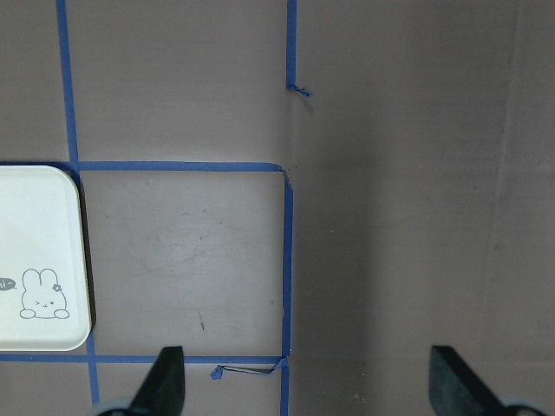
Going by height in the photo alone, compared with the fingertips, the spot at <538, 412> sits lower.
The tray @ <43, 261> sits 42 cm from the gripper's fingertips.
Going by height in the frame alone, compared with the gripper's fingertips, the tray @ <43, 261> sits higher.
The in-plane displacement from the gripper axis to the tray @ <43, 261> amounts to 29 cm to the left and 4 cm down.
